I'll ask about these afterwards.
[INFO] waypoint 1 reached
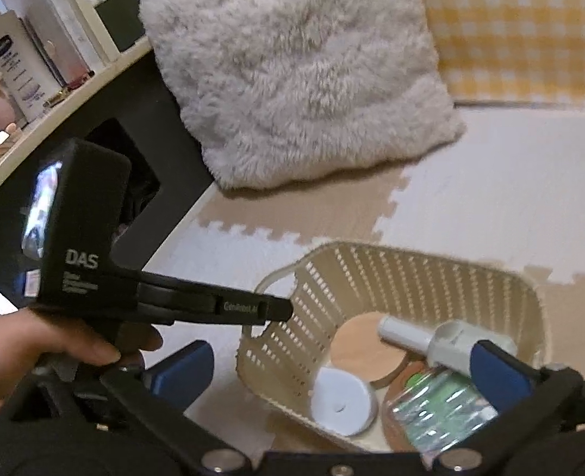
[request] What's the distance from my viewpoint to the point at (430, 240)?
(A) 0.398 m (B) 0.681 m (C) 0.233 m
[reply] (A)
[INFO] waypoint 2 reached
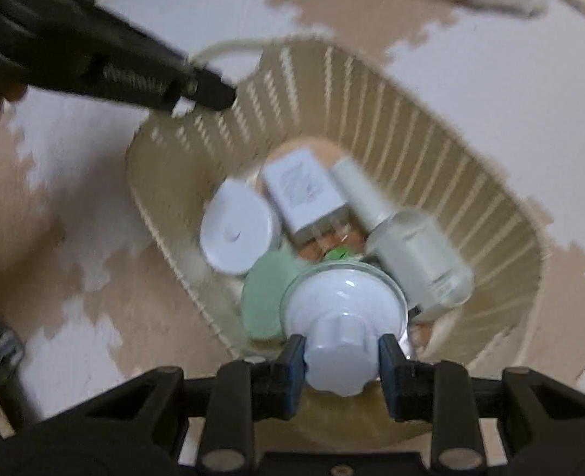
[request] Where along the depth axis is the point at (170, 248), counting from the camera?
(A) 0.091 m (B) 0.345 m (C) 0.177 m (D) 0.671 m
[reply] (C)
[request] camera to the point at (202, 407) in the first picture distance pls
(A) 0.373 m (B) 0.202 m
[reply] (A)
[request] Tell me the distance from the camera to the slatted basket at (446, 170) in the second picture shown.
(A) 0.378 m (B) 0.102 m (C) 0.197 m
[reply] (C)
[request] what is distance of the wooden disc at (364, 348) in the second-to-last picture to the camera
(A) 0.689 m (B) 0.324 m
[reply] (B)
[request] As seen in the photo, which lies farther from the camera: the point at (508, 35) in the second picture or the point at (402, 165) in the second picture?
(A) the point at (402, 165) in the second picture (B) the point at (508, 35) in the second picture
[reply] (B)
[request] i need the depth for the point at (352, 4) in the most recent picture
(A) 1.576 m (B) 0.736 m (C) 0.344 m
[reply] (C)
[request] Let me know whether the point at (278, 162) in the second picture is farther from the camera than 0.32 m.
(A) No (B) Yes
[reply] (A)
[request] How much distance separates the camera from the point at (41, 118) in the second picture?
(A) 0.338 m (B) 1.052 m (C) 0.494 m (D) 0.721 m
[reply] (A)
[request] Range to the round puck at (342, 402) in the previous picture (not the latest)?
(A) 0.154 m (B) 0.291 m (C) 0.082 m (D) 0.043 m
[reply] (B)
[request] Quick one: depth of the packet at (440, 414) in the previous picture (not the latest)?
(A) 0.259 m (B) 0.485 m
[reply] (A)
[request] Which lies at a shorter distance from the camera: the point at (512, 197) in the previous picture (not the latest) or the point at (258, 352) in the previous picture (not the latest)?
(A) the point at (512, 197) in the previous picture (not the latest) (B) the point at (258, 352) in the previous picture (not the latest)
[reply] (B)
